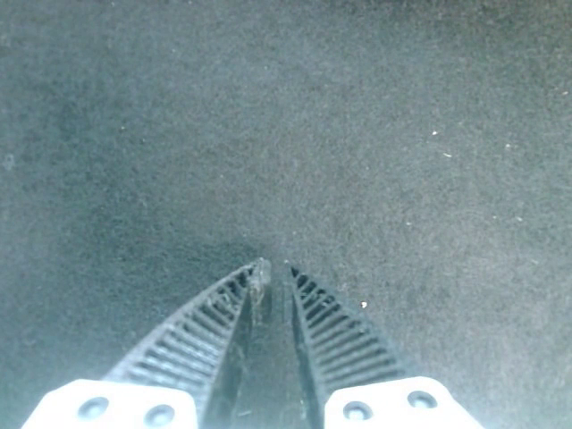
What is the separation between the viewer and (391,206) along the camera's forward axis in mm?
150

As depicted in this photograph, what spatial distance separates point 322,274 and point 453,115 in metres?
0.078

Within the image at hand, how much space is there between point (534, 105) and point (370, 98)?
0.061 m

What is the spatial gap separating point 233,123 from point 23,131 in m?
0.082

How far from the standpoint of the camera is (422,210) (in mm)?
151

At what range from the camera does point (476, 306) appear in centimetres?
14.6

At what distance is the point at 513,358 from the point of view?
143 millimetres

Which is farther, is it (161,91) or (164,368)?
(161,91)

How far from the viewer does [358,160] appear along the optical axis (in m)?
0.154

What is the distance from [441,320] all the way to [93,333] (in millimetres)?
126

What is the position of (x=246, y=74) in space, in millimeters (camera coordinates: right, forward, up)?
(-21, 160, 56)

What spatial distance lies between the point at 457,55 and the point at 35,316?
0.186 meters

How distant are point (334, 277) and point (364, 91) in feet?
0.238

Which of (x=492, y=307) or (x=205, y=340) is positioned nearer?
(x=205, y=340)

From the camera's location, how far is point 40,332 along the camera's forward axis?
14.8 centimetres

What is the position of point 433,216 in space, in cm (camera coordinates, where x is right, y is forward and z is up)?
(5.0, 15.1, -0.1)

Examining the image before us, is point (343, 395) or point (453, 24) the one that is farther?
point (453, 24)

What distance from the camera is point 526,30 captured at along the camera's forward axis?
155 millimetres

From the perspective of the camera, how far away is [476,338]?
0.143m

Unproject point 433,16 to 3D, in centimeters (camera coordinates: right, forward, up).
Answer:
(5.2, 15.8, 7.8)

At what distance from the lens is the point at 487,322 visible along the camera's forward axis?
14.5 centimetres
